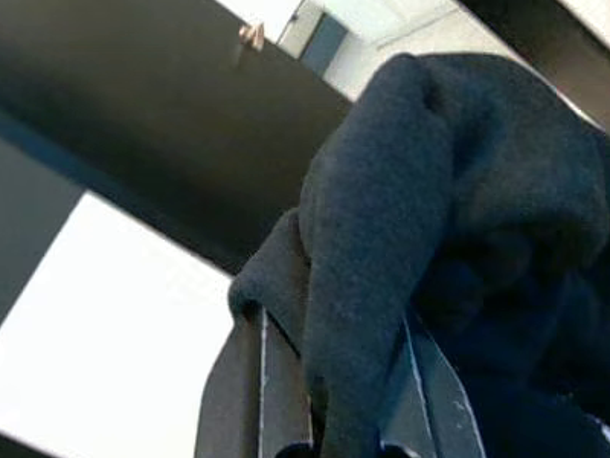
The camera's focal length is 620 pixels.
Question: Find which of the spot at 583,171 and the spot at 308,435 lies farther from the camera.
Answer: the spot at 583,171

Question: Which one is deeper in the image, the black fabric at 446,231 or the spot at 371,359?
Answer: the black fabric at 446,231

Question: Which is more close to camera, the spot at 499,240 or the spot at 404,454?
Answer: the spot at 404,454

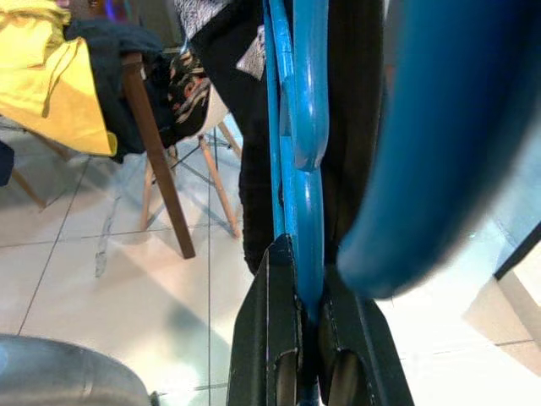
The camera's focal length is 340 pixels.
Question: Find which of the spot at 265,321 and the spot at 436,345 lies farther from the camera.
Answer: the spot at 436,345

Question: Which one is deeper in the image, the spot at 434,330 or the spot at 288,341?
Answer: the spot at 434,330

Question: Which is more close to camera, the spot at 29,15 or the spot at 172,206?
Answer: the spot at 29,15

